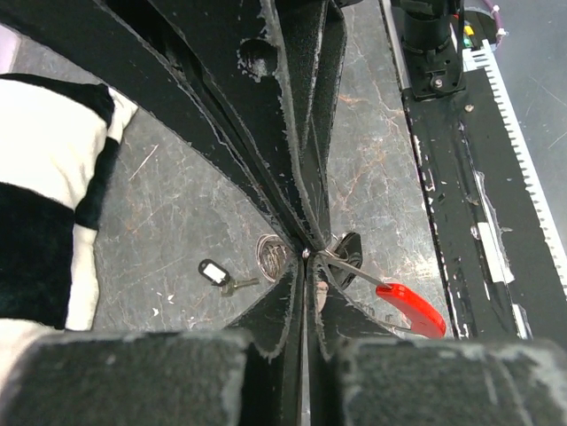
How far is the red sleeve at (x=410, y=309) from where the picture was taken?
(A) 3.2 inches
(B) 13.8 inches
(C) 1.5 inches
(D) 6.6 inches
D
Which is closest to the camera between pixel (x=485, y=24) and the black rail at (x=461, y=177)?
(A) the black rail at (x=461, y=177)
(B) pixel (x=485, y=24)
A
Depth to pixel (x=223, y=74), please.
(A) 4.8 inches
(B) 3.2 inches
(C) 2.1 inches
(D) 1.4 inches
B
